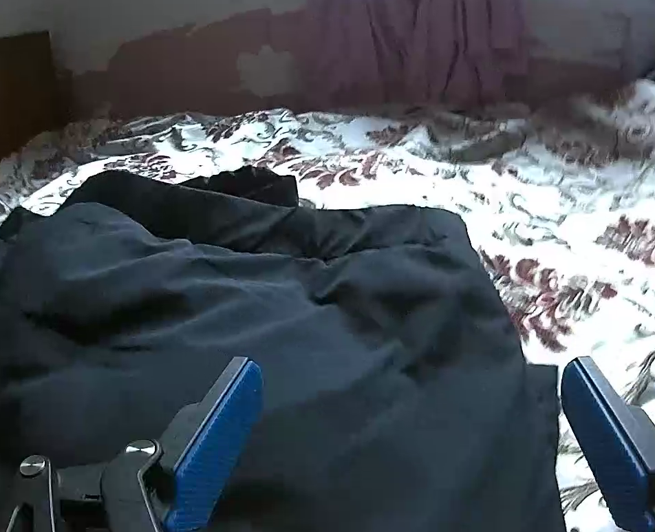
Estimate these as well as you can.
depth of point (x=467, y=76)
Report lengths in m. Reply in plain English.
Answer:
The depth of point (x=467, y=76) is 1.075 m.
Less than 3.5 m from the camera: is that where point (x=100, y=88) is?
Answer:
yes
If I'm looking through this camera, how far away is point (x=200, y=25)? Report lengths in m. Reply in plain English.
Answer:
The distance between the lens and point (x=200, y=25) is 1.248 m.
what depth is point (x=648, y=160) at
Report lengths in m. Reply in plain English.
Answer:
Point (x=648, y=160) sits 0.726 m from the camera.
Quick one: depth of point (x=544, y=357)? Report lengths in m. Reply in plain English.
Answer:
Along the camera's viewing axis, point (x=544, y=357) is 0.322 m out.
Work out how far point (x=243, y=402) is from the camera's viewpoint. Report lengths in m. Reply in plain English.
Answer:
The distance between the camera and point (x=243, y=402) comes out to 0.115 m.
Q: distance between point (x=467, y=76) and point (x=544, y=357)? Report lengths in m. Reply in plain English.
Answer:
Point (x=467, y=76) and point (x=544, y=357) sit about 0.999 m from each other.
